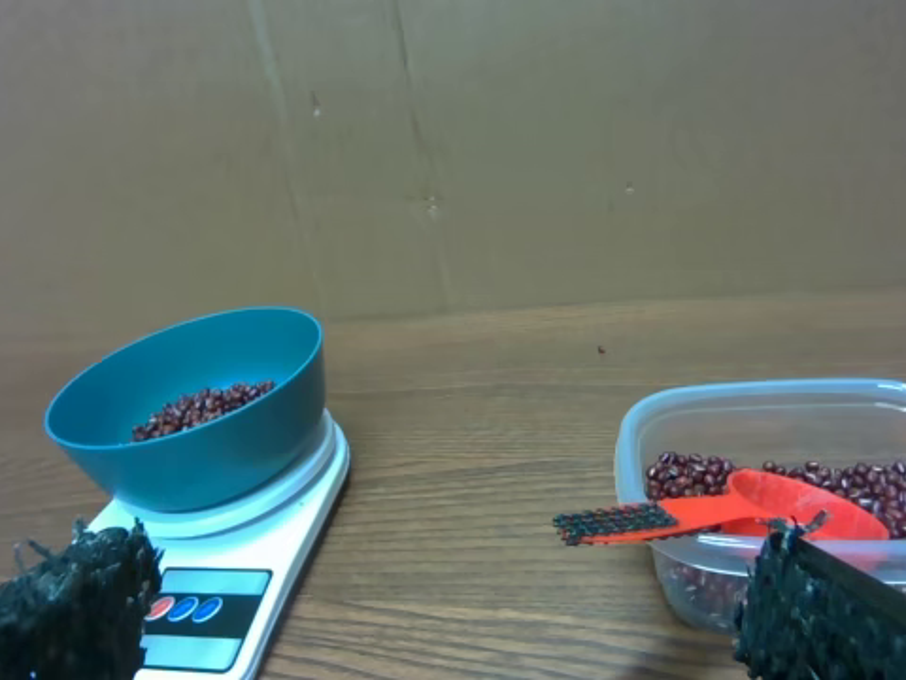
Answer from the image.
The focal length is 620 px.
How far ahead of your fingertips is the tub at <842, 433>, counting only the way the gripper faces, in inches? About 7.5 inches
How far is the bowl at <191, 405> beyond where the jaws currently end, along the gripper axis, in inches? About 11.6 inches
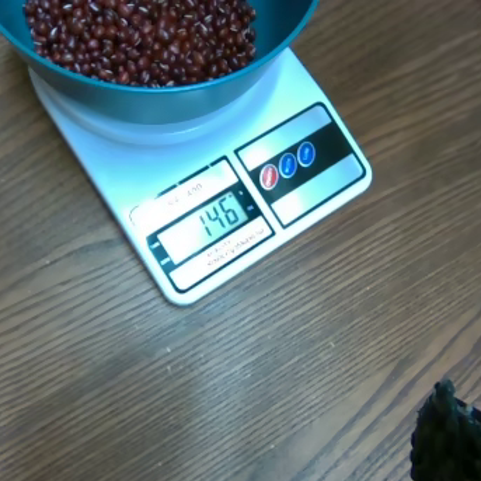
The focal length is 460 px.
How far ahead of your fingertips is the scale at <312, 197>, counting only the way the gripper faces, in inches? About 7.6 inches
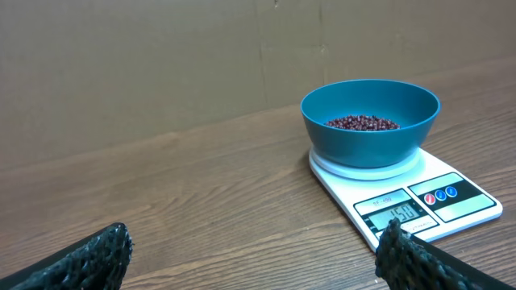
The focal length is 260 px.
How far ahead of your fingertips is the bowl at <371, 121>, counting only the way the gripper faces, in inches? About 11.1 inches
